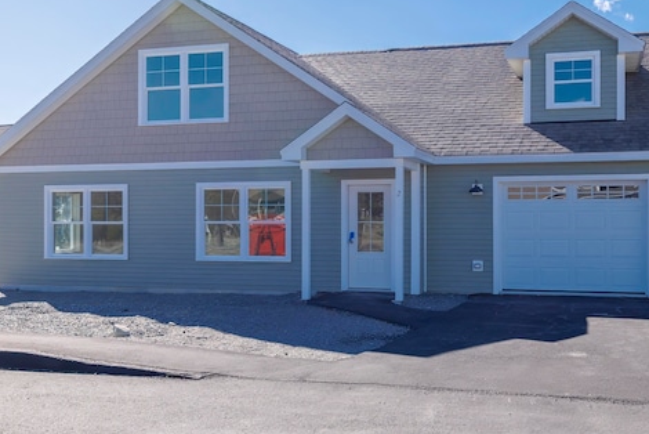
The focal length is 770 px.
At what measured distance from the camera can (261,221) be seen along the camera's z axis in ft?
52.0

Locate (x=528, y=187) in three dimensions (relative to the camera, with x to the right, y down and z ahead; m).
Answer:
(4.04, -0.59, 15.13)

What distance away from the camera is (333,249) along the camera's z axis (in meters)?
15.3

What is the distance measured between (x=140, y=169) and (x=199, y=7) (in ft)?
11.9

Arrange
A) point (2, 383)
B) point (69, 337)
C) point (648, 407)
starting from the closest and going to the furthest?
point (648, 407) → point (2, 383) → point (69, 337)

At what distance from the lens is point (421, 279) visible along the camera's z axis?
15.3 m

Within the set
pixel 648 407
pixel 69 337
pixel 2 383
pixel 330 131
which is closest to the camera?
pixel 648 407

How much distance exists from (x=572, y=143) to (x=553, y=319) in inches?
175

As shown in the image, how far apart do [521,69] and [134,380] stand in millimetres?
11797

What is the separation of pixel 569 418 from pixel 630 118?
1043 centimetres

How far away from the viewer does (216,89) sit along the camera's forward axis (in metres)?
16.2

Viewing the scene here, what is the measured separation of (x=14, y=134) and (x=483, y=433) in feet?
47.2

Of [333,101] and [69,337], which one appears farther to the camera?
[333,101]

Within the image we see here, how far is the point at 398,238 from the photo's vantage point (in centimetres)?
1360

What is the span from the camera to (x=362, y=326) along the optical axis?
11.5 m

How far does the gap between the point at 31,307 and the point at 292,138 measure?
19.3 feet

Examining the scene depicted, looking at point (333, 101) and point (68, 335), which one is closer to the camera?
point (68, 335)

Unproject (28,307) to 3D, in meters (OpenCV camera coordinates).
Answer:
(-5.42, 1.66, 14.16)

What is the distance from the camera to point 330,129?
543 inches

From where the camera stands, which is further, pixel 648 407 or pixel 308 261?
pixel 308 261

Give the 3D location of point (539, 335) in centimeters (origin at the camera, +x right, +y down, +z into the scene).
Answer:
(295, 162, 1046)

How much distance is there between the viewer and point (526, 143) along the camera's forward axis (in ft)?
49.2

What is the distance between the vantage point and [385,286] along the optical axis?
15.2m
